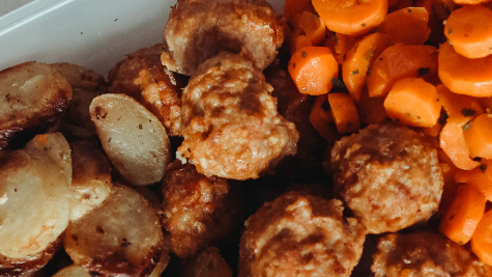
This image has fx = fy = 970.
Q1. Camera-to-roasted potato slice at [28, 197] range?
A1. 0.313 m

